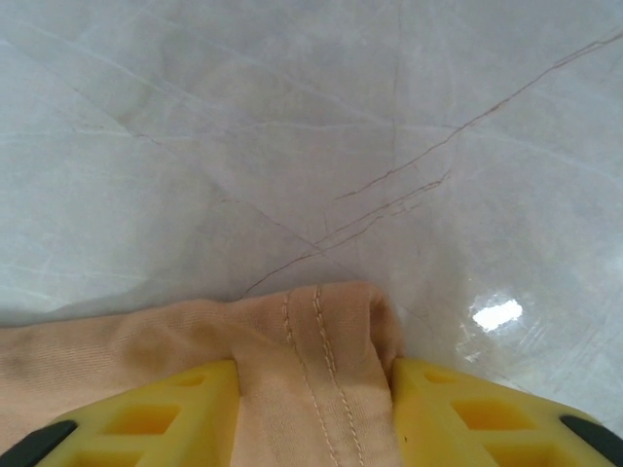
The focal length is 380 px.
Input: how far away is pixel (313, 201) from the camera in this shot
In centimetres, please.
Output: The camera is 8.0 cm from pixel (313, 201).
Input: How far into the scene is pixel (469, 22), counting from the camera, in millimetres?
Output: Looks like 68 mm.
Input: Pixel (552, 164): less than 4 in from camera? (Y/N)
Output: Y
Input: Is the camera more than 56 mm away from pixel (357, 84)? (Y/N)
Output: Y
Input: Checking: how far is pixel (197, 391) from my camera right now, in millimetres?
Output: Around 74 mm.
